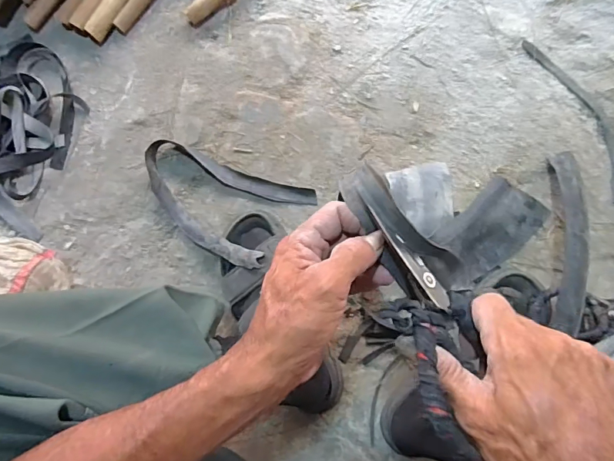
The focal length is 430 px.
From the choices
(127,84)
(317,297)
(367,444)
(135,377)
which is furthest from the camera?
(127,84)

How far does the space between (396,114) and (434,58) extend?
10.4cm

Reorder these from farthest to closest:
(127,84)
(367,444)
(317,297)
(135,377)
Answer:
(127,84) → (367,444) → (135,377) → (317,297)

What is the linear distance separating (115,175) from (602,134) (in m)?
0.74

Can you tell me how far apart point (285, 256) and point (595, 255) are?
53.6cm

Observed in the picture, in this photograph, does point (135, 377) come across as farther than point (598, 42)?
No

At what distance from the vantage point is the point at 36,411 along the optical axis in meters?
0.28

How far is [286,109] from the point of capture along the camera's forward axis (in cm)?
66.0

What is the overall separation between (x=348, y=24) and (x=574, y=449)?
0.63 meters

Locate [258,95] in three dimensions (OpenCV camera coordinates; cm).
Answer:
(-7.7, -20.9, 66.2)

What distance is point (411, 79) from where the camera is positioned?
667 mm

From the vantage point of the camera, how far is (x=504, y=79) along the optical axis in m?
0.66

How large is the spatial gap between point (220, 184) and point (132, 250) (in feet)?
0.59

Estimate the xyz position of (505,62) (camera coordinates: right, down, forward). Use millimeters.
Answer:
(292, -249, 662)

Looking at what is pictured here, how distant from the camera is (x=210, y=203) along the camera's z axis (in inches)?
25.93

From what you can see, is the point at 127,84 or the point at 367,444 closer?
the point at 367,444

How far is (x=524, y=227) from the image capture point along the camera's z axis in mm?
637

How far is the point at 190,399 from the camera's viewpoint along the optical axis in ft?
0.88

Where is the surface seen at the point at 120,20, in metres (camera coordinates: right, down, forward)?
(-0.310, -0.348, 0.689)

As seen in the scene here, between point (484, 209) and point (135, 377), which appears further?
point (484, 209)

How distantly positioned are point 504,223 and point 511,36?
281mm

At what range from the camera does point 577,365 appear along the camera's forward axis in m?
0.27

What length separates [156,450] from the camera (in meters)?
0.26
